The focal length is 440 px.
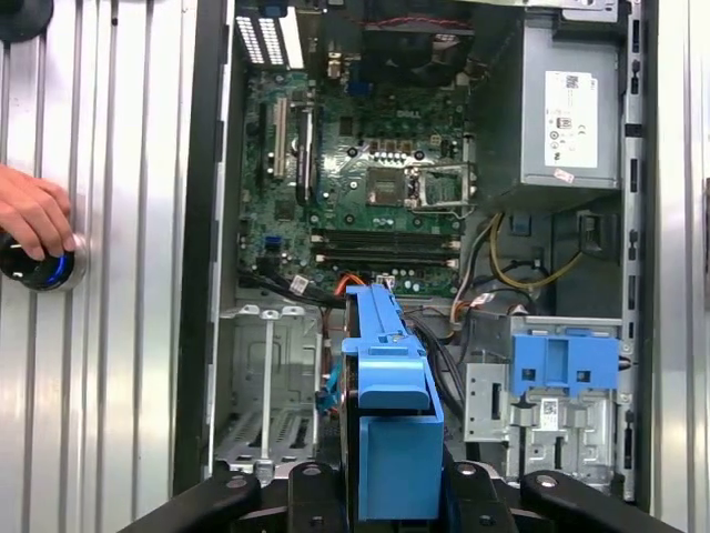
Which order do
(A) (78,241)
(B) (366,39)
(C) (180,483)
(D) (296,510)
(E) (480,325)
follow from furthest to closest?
1. (A) (78,241)
2. (E) (480,325)
3. (B) (366,39)
4. (C) (180,483)
5. (D) (296,510)

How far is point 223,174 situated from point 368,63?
0.592 feet

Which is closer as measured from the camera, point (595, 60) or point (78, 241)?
point (595, 60)

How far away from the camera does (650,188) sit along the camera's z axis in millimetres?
340

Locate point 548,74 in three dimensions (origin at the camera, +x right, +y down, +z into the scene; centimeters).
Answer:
(15.9, -15.9, 35.4)

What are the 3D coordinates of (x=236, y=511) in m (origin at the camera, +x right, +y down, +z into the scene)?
(-0.027, 0.055, 0.101)

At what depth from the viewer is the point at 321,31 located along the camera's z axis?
0.411 metres

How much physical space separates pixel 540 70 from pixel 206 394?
36.6 cm

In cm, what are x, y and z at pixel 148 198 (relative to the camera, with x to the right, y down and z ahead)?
(-23.4, -8.4, 50.1)

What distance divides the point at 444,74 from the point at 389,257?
191 mm

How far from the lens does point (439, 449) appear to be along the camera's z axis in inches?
4.33

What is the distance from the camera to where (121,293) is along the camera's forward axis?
0.496 metres

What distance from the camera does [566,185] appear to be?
1.153 feet

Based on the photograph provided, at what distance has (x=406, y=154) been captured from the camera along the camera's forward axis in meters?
0.490

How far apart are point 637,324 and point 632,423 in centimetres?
7.6

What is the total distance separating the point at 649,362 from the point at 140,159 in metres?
0.539

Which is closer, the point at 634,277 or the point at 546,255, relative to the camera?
the point at 634,277

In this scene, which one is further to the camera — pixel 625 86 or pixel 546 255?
pixel 546 255

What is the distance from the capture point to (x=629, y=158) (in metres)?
0.344

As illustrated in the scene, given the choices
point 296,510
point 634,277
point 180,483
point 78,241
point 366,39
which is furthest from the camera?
point 78,241

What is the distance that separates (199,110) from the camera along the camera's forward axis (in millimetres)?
327

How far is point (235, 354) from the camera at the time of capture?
49.1 cm

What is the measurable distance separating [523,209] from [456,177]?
8.1 cm
